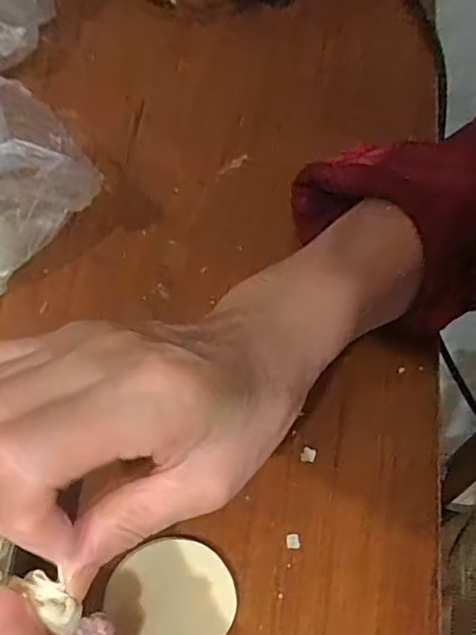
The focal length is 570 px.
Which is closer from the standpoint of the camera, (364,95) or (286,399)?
(286,399)

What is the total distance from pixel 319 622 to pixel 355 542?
0.142 ft

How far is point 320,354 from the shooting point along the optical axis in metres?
0.23

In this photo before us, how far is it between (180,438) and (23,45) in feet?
1.13

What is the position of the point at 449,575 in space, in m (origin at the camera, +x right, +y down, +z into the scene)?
(0.195, 0.236, 0.474)

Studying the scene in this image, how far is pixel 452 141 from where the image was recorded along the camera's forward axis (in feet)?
1.06

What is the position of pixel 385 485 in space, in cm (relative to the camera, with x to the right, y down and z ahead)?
(7.6, 8.8, 27.8)

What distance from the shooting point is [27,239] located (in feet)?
1.09

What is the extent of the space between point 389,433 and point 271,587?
10.3 cm

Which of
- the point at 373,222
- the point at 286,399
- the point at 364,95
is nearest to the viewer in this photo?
the point at 286,399

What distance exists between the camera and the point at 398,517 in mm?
267

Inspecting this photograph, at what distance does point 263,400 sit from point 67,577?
8.9 centimetres

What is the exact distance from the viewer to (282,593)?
248mm

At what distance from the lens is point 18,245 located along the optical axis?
1.088ft

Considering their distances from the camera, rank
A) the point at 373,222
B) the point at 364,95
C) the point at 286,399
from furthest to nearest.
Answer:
the point at 364,95
the point at 373,222
the point at 286,399

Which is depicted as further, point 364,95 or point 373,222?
point 364,95

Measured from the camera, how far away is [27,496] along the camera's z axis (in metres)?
0.15

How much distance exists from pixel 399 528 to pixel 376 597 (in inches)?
1.43

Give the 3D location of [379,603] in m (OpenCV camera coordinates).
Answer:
(0.068, 0.136, 0.244)

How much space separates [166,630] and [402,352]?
189 mm

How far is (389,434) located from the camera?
29.7cm

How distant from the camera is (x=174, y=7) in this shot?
49.8 centimetres
